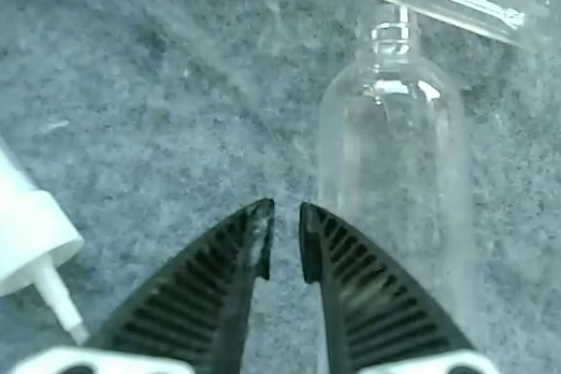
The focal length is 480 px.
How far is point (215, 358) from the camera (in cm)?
8.1
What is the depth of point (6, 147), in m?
0.144
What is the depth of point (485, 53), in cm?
18.3
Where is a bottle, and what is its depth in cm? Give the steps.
Pixel: (392, 157)
Endpoints: (318, 175), (467, 164)
Size in pixels = sqrt((467 - 318)**2 + (175 - 164)**2) = 149 px
Physical size ~ 5.3 cm
Depth = focal length * physical size / size in pixels = 480 * 5.3 / 149 = 17.1 cm
